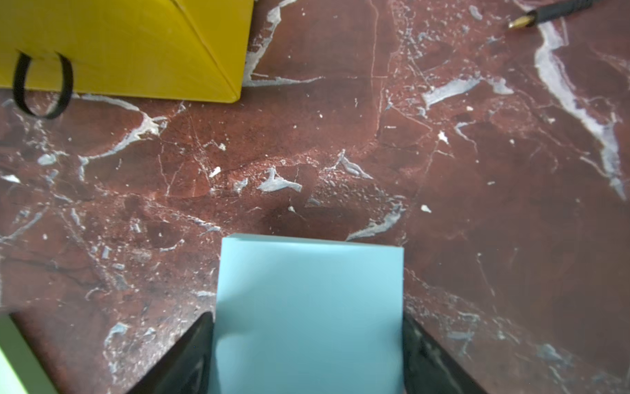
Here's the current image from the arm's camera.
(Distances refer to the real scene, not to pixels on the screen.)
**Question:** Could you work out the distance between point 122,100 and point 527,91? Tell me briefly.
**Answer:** roughly 25.1 centimeters

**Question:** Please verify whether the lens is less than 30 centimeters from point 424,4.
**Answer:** yes

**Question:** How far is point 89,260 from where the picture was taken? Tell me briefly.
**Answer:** Estimated at 13.8 centimeters.

